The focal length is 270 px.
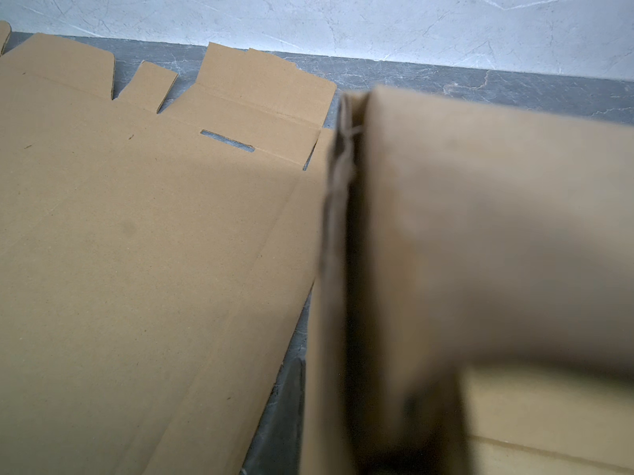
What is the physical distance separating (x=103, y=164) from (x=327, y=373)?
246 millimetres

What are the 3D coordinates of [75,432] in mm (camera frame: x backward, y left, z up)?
(-140, 124, -94)

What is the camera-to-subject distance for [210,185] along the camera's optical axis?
0.733 ft

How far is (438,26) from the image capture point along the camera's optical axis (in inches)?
14.05

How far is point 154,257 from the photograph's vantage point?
7.43 inches

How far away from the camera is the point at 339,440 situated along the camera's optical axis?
98 millimetres

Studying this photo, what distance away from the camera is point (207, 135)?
25.3 centimetres

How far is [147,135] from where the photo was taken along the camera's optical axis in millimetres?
244

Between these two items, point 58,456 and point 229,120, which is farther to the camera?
point 229,120

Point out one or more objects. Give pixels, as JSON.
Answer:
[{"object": "blurred doubled wall", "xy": [511, 226]}]

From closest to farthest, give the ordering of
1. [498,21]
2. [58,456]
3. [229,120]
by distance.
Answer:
[58,456], [229,120], [498,21]

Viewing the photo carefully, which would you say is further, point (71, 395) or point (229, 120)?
point (229, 120)

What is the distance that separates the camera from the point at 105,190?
0.694 ft

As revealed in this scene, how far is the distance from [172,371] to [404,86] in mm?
360

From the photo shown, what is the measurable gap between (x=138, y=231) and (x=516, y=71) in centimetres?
54.5

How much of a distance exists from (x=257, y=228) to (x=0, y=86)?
31.0 centimetres

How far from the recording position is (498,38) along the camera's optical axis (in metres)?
0.372

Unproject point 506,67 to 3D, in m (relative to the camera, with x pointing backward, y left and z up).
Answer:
(-0.400, -0.291, 0.244)
